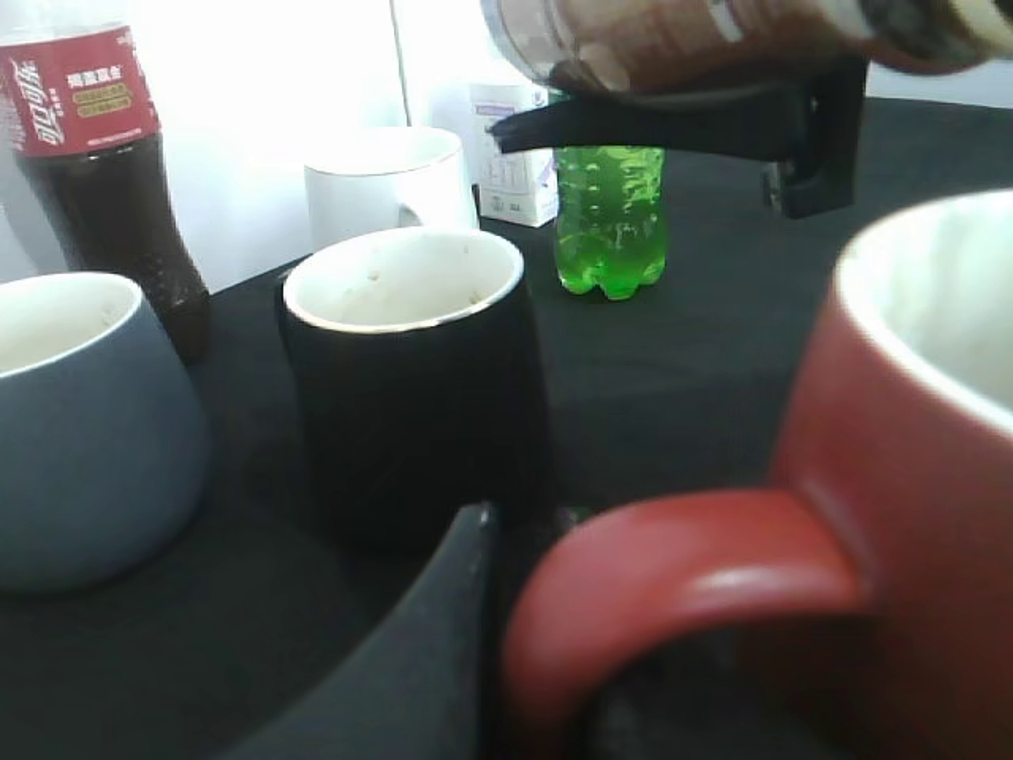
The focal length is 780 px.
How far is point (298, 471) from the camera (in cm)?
29.8
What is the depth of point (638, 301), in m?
0.40
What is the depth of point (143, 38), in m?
0.39
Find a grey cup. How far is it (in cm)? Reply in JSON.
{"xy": [79, 429], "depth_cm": 23.4}
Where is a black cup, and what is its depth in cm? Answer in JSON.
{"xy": [420, 382], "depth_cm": 23.0}
